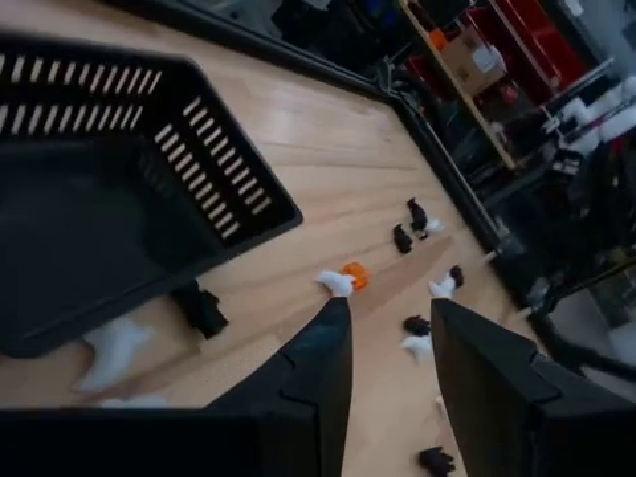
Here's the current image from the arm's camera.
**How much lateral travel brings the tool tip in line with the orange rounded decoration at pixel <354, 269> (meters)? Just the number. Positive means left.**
0.015

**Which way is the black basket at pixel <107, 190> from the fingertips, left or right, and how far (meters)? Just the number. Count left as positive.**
0.139

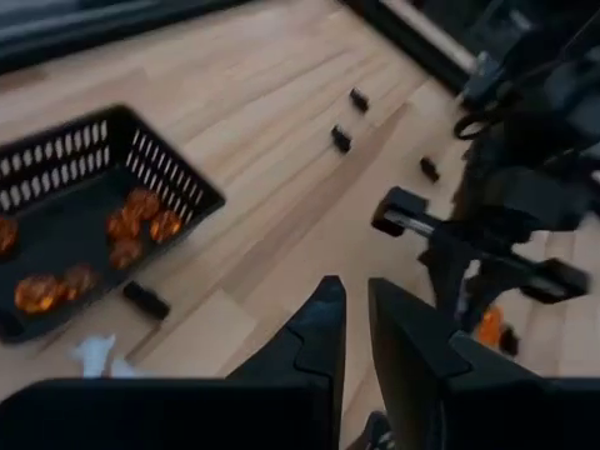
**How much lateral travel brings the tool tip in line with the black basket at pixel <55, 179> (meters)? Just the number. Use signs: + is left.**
0.205

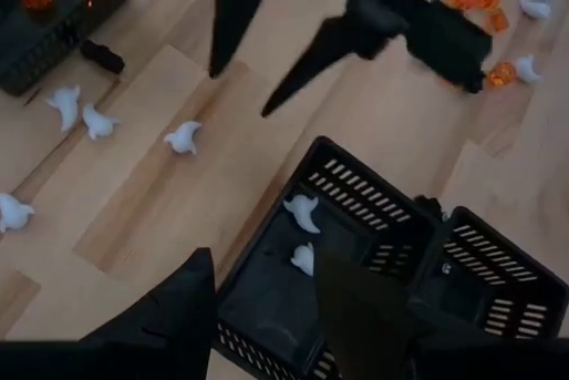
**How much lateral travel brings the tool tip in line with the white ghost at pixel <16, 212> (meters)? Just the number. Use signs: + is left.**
0.162

